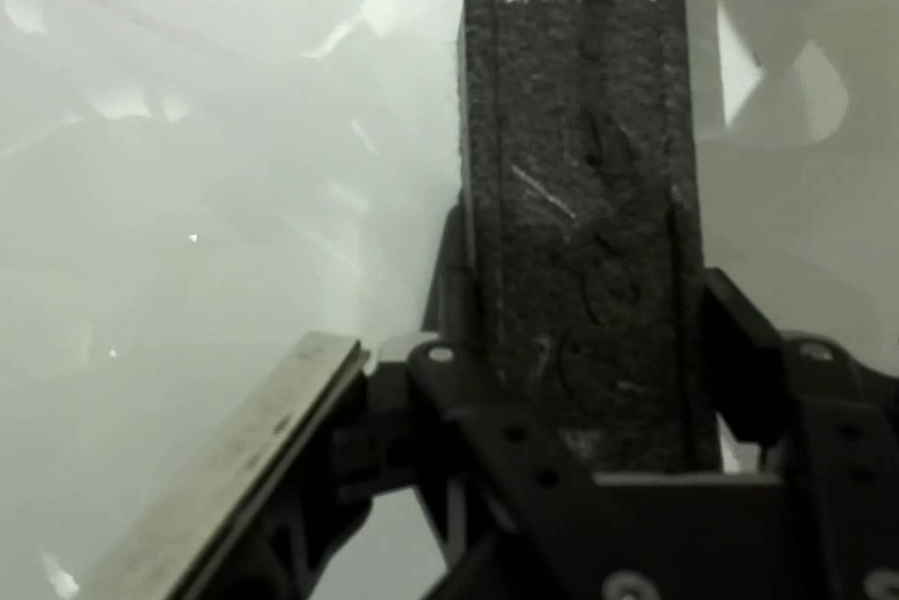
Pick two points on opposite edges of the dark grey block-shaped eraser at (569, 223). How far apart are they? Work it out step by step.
Physical span ≈ 5.2 cm
Endpoints: (466, 231), (697, 214)
Span in pixels = √((697 − 466)² + (231 − 214)²) = 232 px
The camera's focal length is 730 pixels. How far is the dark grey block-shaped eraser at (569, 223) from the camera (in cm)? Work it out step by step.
Depth = focal length × physical span ÷ span in pixels = 730 × 5.2 ÷ 232 = 16.4 cm
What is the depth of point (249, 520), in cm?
8.6
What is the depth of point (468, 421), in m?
0.10
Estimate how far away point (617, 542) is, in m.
0.08
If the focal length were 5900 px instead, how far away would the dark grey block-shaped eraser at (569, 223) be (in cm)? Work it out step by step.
Depth = focal length × physical span ÷ span in pixels = 5900 × 5.2 ÷ 232 = 132.2 cm
